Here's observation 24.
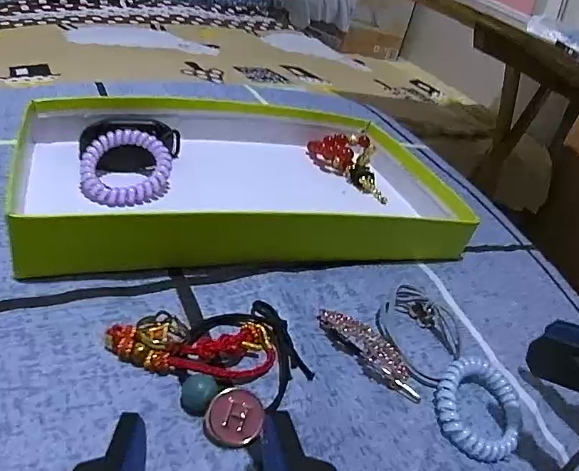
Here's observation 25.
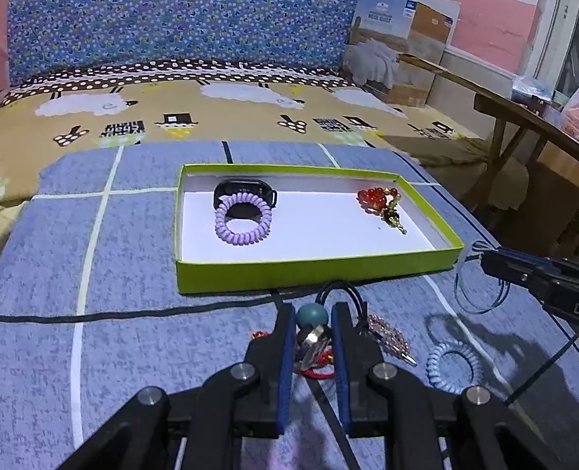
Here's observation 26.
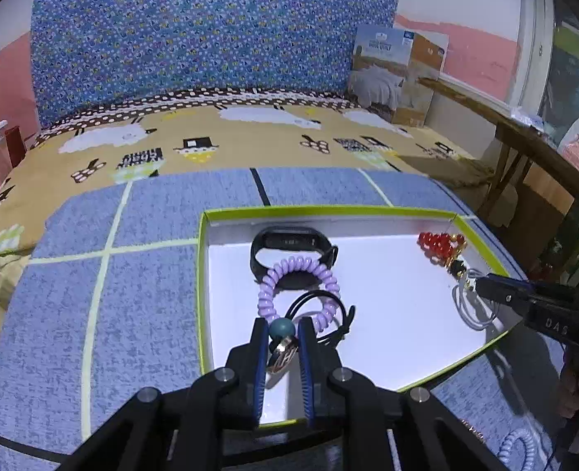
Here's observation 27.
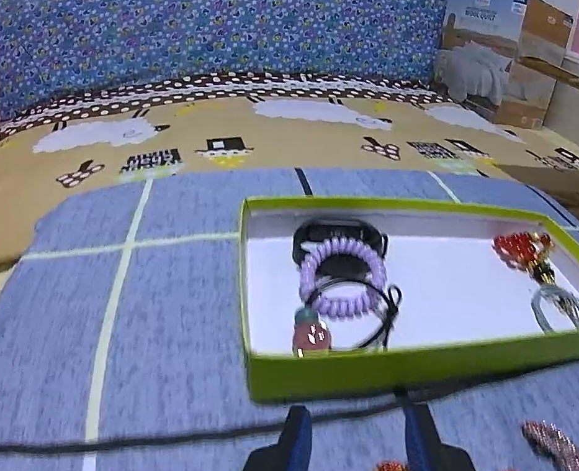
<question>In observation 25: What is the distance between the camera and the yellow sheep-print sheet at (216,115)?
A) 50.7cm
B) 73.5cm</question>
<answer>B</answer>
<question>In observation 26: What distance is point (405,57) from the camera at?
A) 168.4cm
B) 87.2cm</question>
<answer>B</answer>
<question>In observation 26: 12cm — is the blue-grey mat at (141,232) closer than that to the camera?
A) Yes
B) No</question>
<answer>B</answer>
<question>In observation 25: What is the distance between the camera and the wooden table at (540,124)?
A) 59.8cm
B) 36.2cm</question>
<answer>B</answer>
